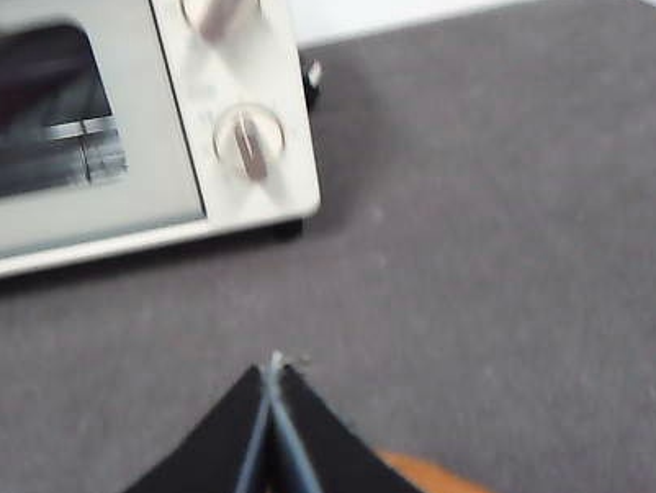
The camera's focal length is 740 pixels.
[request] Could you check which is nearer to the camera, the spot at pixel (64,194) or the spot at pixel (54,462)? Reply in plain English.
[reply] The nearer one is the spot at pixel (54,462).
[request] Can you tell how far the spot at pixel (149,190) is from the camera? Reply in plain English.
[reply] Close to 15.1 in.
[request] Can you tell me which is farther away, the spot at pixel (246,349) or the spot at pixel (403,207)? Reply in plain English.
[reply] That's the spot at pixel (403,207).
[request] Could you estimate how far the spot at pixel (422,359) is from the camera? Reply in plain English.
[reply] 13.4 in.
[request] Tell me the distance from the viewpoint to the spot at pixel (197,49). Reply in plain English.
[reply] Depth: 13.6 in.
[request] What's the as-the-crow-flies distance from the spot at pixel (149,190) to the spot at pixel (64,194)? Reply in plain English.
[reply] The distance is about 1.7 in.
